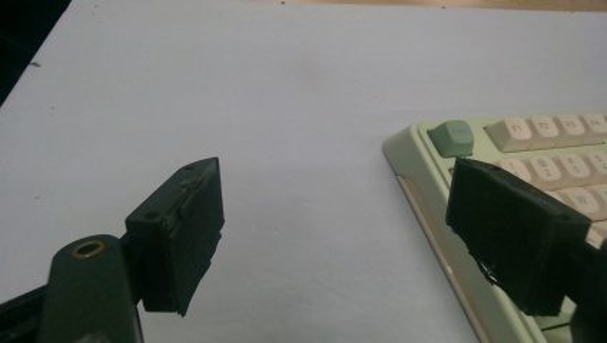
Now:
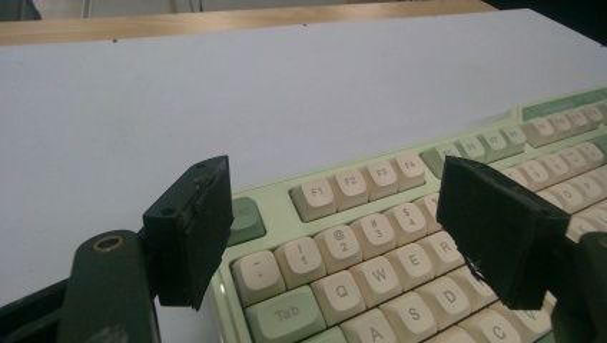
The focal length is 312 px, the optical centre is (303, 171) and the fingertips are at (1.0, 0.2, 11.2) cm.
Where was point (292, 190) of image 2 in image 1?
[489, 126]
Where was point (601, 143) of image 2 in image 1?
out of view
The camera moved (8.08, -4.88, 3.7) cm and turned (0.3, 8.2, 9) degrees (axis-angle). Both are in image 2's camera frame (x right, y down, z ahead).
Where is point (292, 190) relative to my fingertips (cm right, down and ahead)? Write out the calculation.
Same point in image 1: (489, 126)
Lens distortion: small
With the camera's turn undone = (489, 126) rotated by (-0.3, -8.2, -9) degrees = (425, 107)
Parallax in x = 425 − 292 = 133 px
Pixels from centre = 425 − 303 = 122 px
Depth = (focal length × move right − pixels from centre × move ahead) / parallax = (312 × 8.08 − 122 × 3.7) / 133 = (2520.96 − 451.4) / 133 = 2069.56 / 133 = 15.6 cm
Right of the camera = (x − centre x) × depth / focal length = (292 − 303) × 15.6 / 312 = -0.5 cm
Down from the camera = (y − centre y) × depth / focal length = (190 − 171) × 15.6 / 312 = 0.9 cm
From the fingertips = (right, down, depth) − fingertips = (-0.5, 0.9, 15.6) − (1.0, 0.2, 11.2) = (-1.5, 0.7, 4.4) cm
If I closed now, would that point be between the fingertips? no
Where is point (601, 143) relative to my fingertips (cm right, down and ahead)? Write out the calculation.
Same point in image 1: out of view, so can't triangulate
Depth ≈ 20.8 cm
Right of the camera ≈ 20.1 cm
Down from the camera ≈ -1.9 cm
From the fingertips = (right, down, depth) − fingertips = (20.1, -1.9, 20.8) − (1.0, 0.2, 11.2) = (19.1, -2.1, 9.6) cm
If I closed now, would that point be between the fingertips? no
